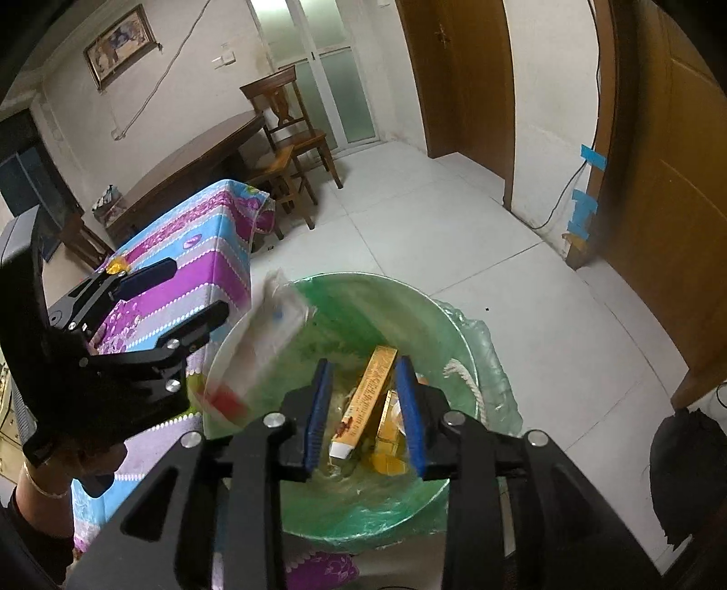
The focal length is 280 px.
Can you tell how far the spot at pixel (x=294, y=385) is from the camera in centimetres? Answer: 30 centimeters
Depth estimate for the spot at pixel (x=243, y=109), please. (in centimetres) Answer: 155 centimeters
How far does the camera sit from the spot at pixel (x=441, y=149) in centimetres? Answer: 170 centimeters
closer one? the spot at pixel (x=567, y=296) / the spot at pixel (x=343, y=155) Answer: the spot at pixel (x=567, y=296)
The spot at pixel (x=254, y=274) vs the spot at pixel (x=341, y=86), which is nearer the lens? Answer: the spot at pixel (x=254, y=274)
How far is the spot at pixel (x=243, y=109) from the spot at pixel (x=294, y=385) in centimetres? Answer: 212 centimeters
